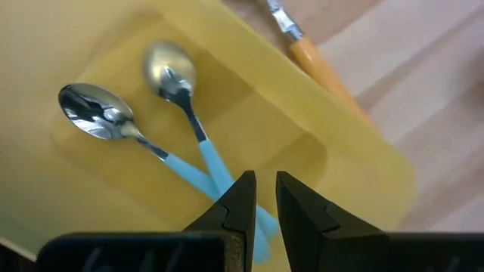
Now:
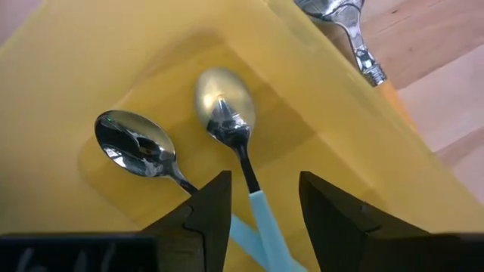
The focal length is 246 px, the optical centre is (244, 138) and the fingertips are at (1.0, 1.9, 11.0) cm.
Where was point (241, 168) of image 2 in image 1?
[189, 122]
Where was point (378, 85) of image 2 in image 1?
[297, 42]
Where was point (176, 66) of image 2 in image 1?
[125, 41]
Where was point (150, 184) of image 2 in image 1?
[115, 146]
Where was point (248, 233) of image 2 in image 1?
[202, 178]
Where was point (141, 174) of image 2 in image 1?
[105, 138]
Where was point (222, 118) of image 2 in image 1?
[171, 84]
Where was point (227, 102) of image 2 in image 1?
[172, 69]
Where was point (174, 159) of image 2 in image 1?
[133, 123]
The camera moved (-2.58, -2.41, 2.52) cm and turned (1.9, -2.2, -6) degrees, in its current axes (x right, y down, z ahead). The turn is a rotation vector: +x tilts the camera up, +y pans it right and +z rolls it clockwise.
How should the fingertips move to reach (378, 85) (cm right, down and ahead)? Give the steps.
In image 1: (297, 42)
Lens distortion: small
Corrected for the turn = (297, 42) rotated by (-1.9, 2.2, 6) degrees = (316, 57)
Disparity in x = 316 - 378 = -62 px
Pixels from centre = 316 - 244 = 72 px
Depth = (focal length * move right - pixels from centre * move ahead) / disparity = (246 * (-2.58) - 72 * 2.52) / (-62) = (-634.68 - 181.44) / (-62) = -816.12 / (-62) = 13.2 cm
Right of the camera = (x - centre x) * depth / focal length = (378 - 244) * 13.2 / 246 = 7.2 cm
Down from the camera = (y - centre y) * depth / focal length = (85 - 138) * 13.2 / 246 = -2.8 cm
Offset = (right, down, depth) - fingertips = (7.2, -2.8, 13.2) - (1.0, 1.9, 11.0) = (6.2, -4.7, 2.2) cm
Is that point where the fingertips would close? no
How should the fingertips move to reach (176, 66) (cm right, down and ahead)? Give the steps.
In image 1: (125, 41)
Lens distortion: small
Corrected for the turn = (125, 41) rotated by (-1.9, 2.2, 6) degrees = (148, 41)
Disparity in x = 148 - 176 = -28 px
Pixels from centre = 148 - 244 = -96 px
Depth = (focal length * move right - pixels from centre * move ahead) / disparity = (246 * (-2.58) - (-96) * 2.52) / (-28) = (-634.68 - (-241.92)) / (-28) = -392.76 / (-28) = 14.0 cm
Right of the camera = (x - centre x) * depth / focal length = (176 - 244) * 14.0 / 246 = -3.9 cm
Down from the camera = (y - centre y) * depth / focal length = (66 - 138) * 14.0 / 246 = -4.1 cm
Offset = (right, down, depth) - fingertips = (-3.9, -4.1, 14.0) - (1.0, 1.9, 11.0) = (-4.9, -6.0, 3.0) cm
Is that point where the fingertips would close? no
